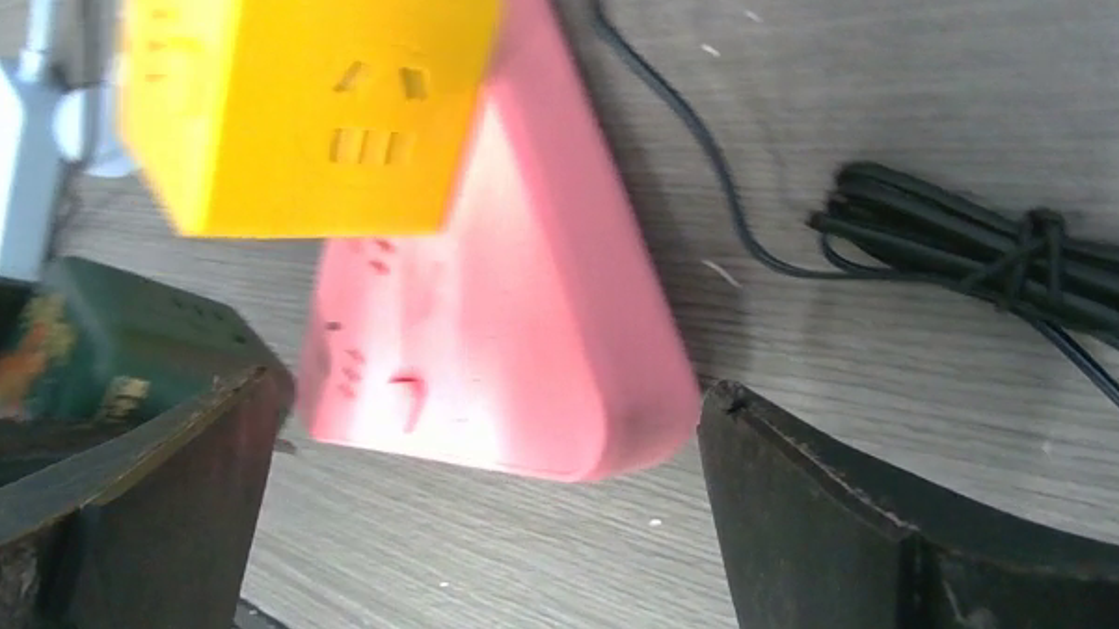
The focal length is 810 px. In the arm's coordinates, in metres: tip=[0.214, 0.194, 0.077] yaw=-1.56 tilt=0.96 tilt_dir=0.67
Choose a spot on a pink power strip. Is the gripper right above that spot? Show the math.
Pink power strip: at (496, 350)
Spot straight below the gripper: (550, 376)
Offset right in the picture ≈ -0.016 m
Offset up in the picture ≈ 0.002 m
Picture right, in the arm's axes = (cos(yaw), sin(yaw)) = (cos(-1.56), sin(-1.56)) = (0.011, -1.000)
Picture up, in the arm's axes = (-sin(yaw), cos(yaw)) = (1.000, 0.011)
Move = offset right * picture right + offset up * picture up = -0.016 * (0.011, -1.000) + 0.002 * (1.000, 0.011) = (0.002, 0.016) m
Target = tip + move = (0.214, 0.194) + (0.002, 0.016) = (0.216, 0.210) m
Distance to move = sqrt(0.002^2 + 0.016^2) = 0.016 m
Lined up (within 0.02 m)? 0.016 < 0.02, so yes
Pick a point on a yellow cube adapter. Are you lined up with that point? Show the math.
Yellow cube adapter: at (310, 38)
Spot straight below the gripper: (550, 376)
Offset right in the picture ≈ -0.028 m
Offset up in the picture ≈ 0.065 m
Picture right, in the arm's axes = (cos(yaw), sin(yaw)) = (cos(-1.56), sin(-1.56)) = (0.011, -1.000)
Picture up, in the arm's axes = (-sin(yaw), cos(yaw)) = (1.000, 0.011)
Move = offset right * picture right + offset up * picture up = -0.028 * (0.011, -1.000) + 0.065 * (1.000, 0.011) = (0.065, 0.029) m
Target = tip + move = (0.214, 0.194) + (0.065, 0.029) = (0.279, 0.223) m
Distance to move = sqrt(0.065^2 + 0.029^2) = 0.071 m
Lined up (within 0.02 m)? 0.071 >= 0.02, so no
